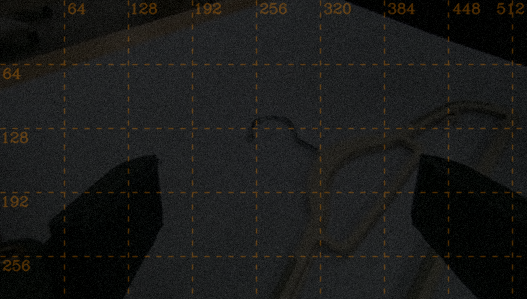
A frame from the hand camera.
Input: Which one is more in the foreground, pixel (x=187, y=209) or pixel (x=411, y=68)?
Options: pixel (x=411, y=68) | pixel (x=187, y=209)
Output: pixel (x=187, y=209)
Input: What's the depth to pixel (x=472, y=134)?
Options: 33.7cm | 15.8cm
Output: 33.7cm
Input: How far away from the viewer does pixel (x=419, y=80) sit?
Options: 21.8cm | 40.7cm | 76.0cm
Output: 40.7cm
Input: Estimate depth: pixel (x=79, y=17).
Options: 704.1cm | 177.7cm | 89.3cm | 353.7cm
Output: 177.7cm
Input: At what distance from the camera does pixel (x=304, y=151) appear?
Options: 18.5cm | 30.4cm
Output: 30.4cm
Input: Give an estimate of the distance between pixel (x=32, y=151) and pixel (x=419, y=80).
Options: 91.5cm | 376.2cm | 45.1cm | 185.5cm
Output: 45.1cm
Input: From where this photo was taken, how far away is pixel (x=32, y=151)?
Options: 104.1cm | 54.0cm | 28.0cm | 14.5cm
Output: 28.0cm
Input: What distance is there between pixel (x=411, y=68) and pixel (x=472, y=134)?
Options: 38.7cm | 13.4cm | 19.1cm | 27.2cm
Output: 13.4cm
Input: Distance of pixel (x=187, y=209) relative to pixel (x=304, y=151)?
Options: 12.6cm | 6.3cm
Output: 12.6cm
